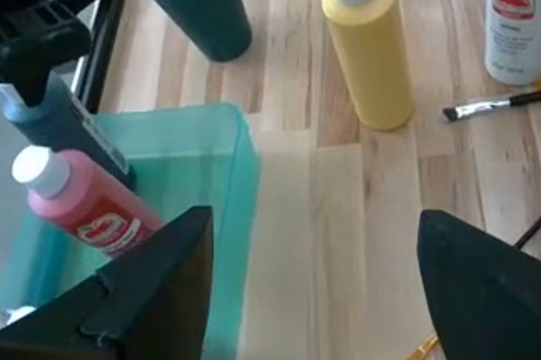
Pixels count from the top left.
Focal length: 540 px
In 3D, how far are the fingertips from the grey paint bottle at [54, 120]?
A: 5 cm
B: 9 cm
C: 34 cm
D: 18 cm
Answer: C
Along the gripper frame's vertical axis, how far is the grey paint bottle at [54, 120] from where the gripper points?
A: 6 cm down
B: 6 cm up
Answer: A
